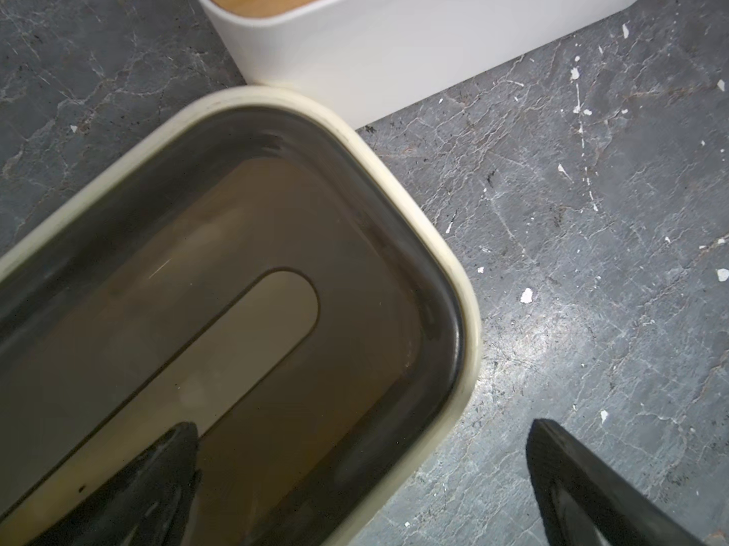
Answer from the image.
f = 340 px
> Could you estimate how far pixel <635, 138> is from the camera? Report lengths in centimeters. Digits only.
17.6
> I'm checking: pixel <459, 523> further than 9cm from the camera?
yes
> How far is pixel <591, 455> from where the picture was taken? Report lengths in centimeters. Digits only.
7.3
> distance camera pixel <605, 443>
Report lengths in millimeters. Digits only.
178
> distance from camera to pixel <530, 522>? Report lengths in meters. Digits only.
0.175
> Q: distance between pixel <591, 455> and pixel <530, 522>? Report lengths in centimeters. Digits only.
13.4
